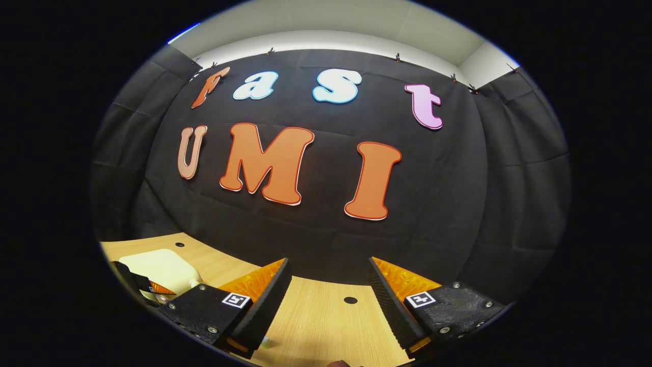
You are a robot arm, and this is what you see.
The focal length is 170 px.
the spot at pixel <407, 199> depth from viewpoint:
21.2 inches
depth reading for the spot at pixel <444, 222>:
21.3 inches
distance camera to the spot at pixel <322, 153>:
20.9 inches
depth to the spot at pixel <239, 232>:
23.3 inches
